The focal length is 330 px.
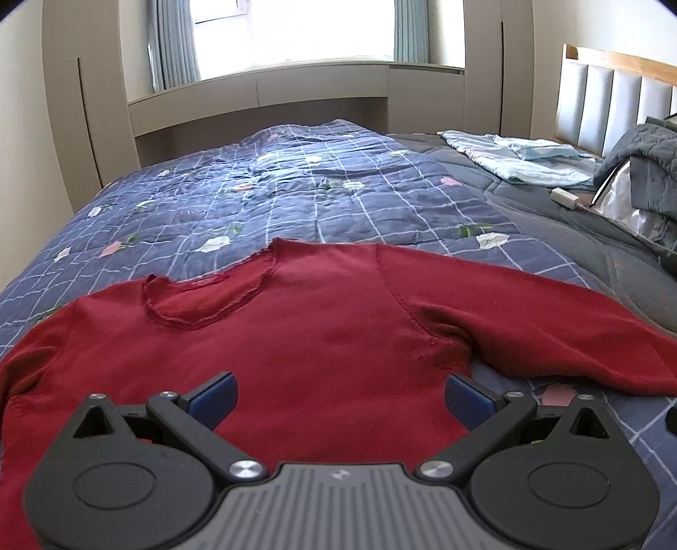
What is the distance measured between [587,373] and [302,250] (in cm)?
29.9

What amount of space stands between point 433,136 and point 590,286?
3.455ft

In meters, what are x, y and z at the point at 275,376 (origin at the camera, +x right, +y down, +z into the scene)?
(-0.043, 0.069, 0.211)

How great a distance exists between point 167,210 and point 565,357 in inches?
26.36

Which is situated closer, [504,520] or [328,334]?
[504,520]

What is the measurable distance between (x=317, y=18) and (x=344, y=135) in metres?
1.447

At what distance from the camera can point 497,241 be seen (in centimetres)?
35.8

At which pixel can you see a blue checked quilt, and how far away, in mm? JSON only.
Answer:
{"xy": [294, 190], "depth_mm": 548}

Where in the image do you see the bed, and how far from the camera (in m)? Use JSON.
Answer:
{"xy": [570, 237], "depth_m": 0.441}

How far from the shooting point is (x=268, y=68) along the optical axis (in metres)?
1.352

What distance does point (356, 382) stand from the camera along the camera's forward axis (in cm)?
20.2

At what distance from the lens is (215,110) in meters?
1.407

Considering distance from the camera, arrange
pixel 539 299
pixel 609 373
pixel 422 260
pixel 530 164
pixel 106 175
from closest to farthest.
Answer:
pixel 609 373 < pixel 539 299 < pixel 422 260 < pixel 530 164 < pixel 106 175

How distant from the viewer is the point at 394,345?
22.4 cm

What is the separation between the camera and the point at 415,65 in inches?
57.36

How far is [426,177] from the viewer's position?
55.9 cm

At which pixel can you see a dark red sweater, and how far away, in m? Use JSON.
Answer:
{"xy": [321, 343], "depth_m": 0.233}

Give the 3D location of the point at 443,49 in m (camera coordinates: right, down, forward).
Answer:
(0.660, -1.452, 1.624)

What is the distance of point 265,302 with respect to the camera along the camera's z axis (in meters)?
0.281
